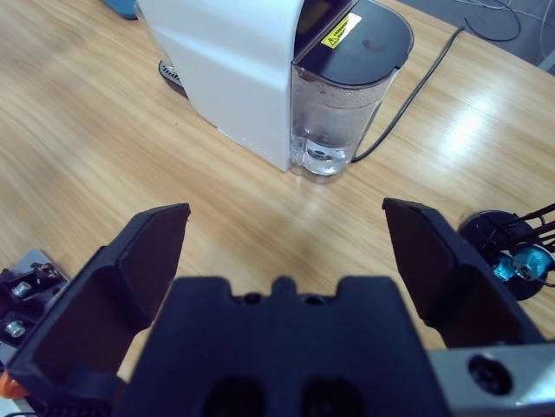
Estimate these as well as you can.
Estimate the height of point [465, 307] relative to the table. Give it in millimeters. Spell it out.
Two hundred thirty-six millimetres.

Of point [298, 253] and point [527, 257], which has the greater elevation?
Point [527, 257].

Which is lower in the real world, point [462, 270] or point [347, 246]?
Point [347, 246].

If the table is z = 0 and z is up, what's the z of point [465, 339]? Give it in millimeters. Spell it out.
Two hundred thirty-three millimetres.

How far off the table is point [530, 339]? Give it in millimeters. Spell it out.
Two hundred fifty-four millimetres.

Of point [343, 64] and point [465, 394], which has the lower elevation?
Point [343, 64].

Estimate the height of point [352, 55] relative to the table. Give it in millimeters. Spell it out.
One hundred sixty-seven millimetres.

